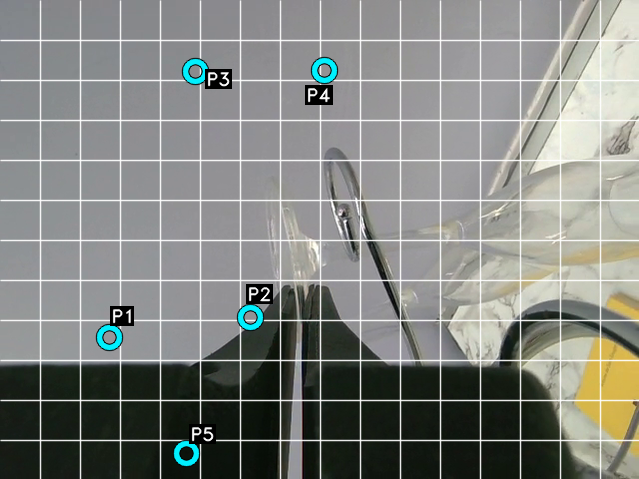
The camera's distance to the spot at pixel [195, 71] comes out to 31.6 cm.
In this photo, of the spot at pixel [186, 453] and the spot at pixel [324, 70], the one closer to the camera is the spot at pixel [186, 453].
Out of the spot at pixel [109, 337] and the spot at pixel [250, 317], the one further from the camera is the spot at pixel [250, 317].
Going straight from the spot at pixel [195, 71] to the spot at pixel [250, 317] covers 34.5 cm.
